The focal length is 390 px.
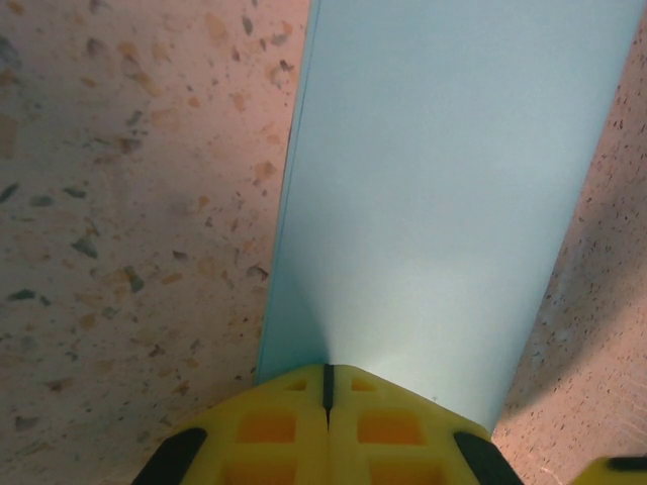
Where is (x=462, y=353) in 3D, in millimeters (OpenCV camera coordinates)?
(44, 36, 125)

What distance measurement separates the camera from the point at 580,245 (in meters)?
0.15

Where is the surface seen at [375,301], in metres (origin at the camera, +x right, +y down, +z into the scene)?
(0.013, 0.014, 0.095)

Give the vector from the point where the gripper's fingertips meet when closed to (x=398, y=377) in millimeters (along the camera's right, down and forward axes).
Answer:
(20, 4, 17)

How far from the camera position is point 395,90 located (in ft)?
0.26

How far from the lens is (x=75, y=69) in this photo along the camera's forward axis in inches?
2.01

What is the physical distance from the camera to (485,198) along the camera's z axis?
10.7cm

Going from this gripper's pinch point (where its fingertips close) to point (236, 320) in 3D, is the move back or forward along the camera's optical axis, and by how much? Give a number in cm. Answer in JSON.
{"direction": "back", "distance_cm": 1.7}

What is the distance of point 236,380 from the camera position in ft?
0.27

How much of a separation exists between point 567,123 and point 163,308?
0.404 feet

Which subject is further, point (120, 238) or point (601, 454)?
point (601, 454)

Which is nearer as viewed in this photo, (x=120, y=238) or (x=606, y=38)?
(x=120, y=238)

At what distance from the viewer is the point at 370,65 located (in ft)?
0.24

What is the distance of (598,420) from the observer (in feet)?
0.79

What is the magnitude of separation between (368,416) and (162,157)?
56mm

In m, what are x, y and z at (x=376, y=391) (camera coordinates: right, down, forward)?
(0.010, 0.029, 0.076)

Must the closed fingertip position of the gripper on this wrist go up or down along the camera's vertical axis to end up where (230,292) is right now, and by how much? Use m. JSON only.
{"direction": "up", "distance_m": 0.025}

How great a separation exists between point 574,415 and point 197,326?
0.23 meters

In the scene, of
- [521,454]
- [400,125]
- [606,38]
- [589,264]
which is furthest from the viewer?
[521,454]

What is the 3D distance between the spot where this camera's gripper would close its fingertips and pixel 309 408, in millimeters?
24

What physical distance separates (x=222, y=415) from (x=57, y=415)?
0.087ft

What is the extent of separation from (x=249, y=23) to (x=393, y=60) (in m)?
0.03

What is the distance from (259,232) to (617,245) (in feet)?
0.56

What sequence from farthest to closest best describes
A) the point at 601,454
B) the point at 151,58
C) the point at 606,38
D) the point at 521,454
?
the point at 601,454 > the point at 521,454 > the point at 606,38 > the point at 151,58

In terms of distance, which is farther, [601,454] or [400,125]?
[601,454]

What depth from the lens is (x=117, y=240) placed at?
0.06 m

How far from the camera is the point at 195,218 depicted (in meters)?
0.07
